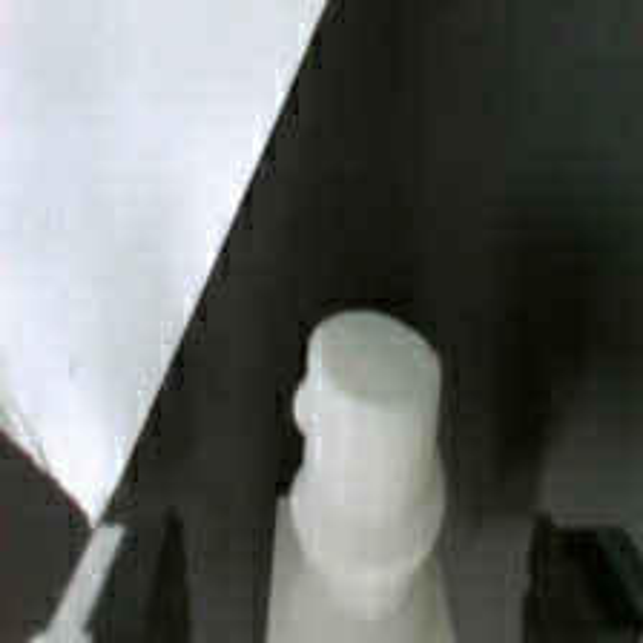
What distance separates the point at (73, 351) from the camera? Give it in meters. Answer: 0.084
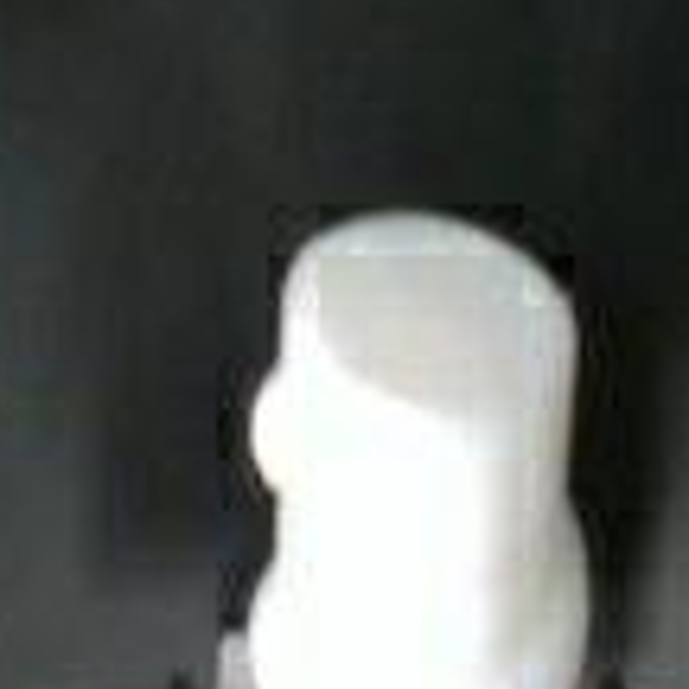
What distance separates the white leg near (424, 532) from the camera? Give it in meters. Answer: 0.067
